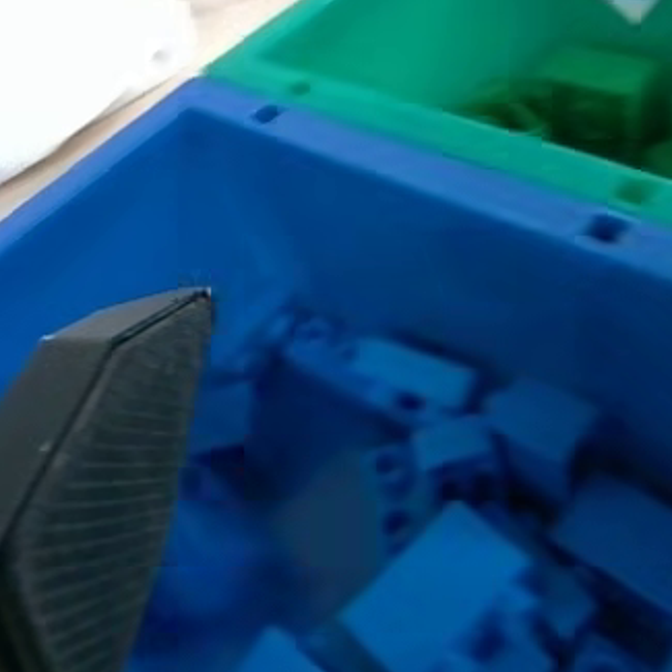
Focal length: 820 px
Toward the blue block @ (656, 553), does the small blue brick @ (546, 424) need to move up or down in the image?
down
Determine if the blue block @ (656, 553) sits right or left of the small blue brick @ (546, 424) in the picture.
right
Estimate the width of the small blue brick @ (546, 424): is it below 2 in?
yep
